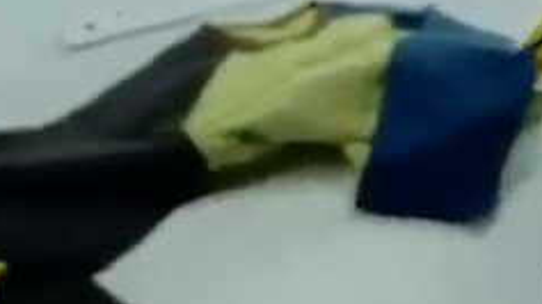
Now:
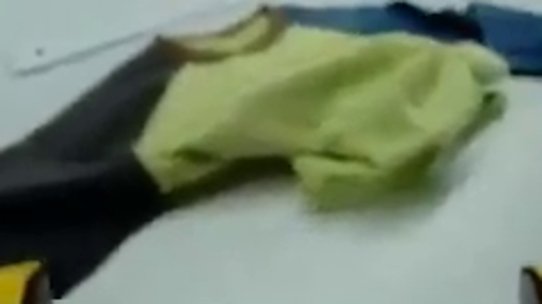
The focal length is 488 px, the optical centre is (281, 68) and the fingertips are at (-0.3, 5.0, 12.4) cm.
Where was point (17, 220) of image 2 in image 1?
[58, 193]
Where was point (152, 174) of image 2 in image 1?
[202, 152]
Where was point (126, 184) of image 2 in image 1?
[174, 160]
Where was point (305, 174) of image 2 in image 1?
[354, 162]
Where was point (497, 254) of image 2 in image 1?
[533, 254]
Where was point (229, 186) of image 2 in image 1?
[279, 169]
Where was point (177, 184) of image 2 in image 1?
[226, 163]
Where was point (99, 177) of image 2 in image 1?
[145, 153]
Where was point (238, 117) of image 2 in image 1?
[292, 101]
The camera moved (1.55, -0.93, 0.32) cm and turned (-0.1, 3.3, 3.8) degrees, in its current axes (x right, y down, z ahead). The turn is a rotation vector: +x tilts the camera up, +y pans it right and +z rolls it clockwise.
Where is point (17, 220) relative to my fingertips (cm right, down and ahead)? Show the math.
In image 1: (58, 193)
Lens distortion: too large to triangulate
Depth ≈ 22.7 cm
Right of the camera ≈ -14.3 cm
Down from the camera ≈ 8.3 cm
Offset = (right, down, depth) − fingertips = (-14.3, 8.3, 22.7) − (-0.3, 5.0, 12.4) = (-14.0, 3.3, 10.3) cm
Is that point where the fingertips would close? no
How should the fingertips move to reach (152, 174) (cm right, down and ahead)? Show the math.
In image 1: (202, 152)
Lens distortion: too large to triangulate
Depth ≈ 26.0 cm
Right of the camera ≈ -7.2 cm
Down from the camera ≈ 5.9 cm
Offset = (right, down, depth) − fingertips = (-7.2, 5.9, 26.0) − (-0.3, 5.0, 12.4) = (-6.9, 0.9, 13.6) cm
Is that point where the fingertips would close? no
